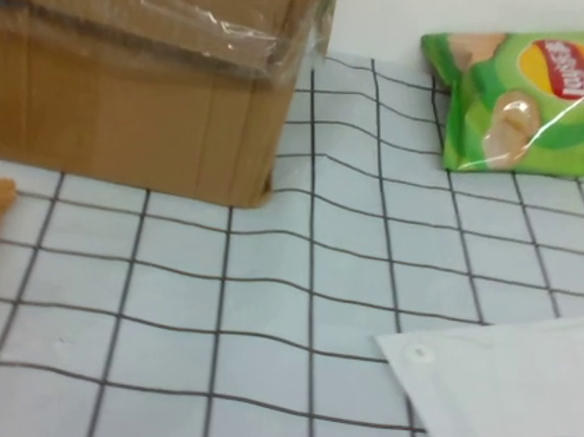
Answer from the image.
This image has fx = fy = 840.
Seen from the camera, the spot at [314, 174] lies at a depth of 544 millimetres.
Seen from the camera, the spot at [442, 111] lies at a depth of 645 millimetres.
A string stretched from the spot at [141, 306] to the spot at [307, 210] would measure 135 millimetres.
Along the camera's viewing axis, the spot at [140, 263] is 445 millimetres out.
